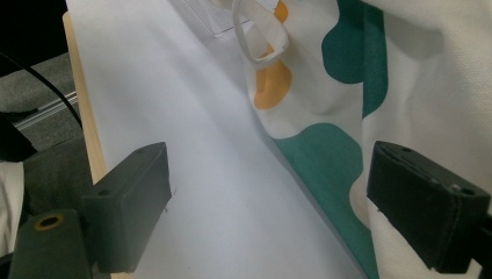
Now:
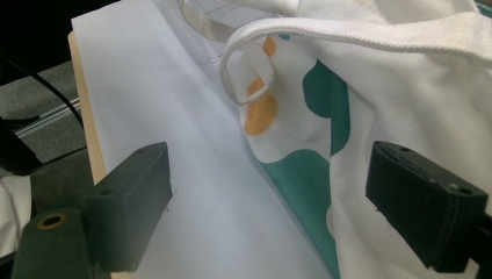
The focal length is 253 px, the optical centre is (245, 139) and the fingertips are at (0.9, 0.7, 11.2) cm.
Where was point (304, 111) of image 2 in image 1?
[323, 78]
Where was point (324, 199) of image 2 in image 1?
[346, 175]
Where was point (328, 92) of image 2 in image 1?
[354, 51]
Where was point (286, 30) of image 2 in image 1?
out of view
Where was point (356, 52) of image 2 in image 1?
out of view
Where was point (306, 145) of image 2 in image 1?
[325, 118]
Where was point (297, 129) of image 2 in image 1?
[314, 100]
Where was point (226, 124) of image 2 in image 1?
[234, 101]
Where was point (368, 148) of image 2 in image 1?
[412, 104]
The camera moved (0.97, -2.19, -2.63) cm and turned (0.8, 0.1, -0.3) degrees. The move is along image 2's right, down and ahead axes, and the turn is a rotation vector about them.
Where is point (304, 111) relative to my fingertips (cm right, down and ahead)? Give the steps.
Same point in image 1: (323, 78)
Lens distortion: small
Corrected for the turn = (323, 78) rotated by (-0.8, -0.1, 0.3) degrees = (323, 82)
Shift in y = 82 - 111 = -29 px
Pixels from centre = 82 - 139 = -57 px
Depth = (focal length * move down - pixels from centre * move ahead) / shift = (253 * (-2.19) - (-57) * (-2.63)) / (-29) = (-554.07 - 149.91) / (-29) = -703.98 / (-29) = 24.3 cm
Right of the camera = (x - centre x) * depth / focal length = (304 - 245) * 24.3 / 253 = 5.7 cm
Down from the camera = (y - centre y) * depth / focal length = (111 - 139) * 24.3 / 253 = -2.7 cm
Offset = (right, down, depth) - fingertips = (5.7, -2.7, 24.3) - (0.9, 0.7, 11.2) = (4.8, -3.4, 13.1) cm
Between the fingers? no
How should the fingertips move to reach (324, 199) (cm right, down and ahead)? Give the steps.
Same point in image 1: (346, 175)
Lens distortion: small
Corrected for the turn = (346, 175) rotated by (-0.8, -0.1, 0.3) degrees = (346, 179)
Shift in x = 346 - 324 = 22 px
Pixels from centre = 346 - 245 = 101 px
Depth = (focal length * move right - pixels from centre * move ahead) / shift = (253 * 0.97 - 101 * (-2.63)) / 22 = (245.41 - (-265.63)) / 22 = 511.04 / 22 = 23.2 cm
Right of the camera = (x - centre x) * depth / focal length = (324 - 245) * 23.2 / 253 = 7.2 cm
Down from the camera = (y - centre y) * depth / focal length = (199 - 139) * 23.2 / 253 = 5.5 cm
Offset = (right, down, depth) - fingertips = (7.2, 5.5, 23.2) - (0.9, 0.7, 11.2) = (6.3, 4.8, 12.0) cm
Between the fingers? no
